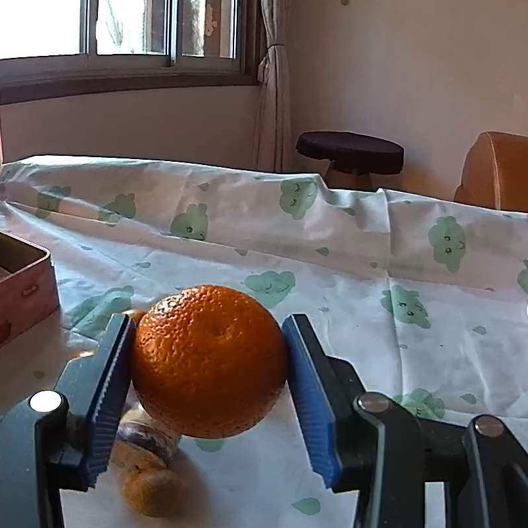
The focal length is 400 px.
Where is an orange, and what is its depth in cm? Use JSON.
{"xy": [210, 361], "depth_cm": 9.8}
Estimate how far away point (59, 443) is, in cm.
6.7
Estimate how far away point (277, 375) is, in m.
0.102
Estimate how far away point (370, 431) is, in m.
0.067
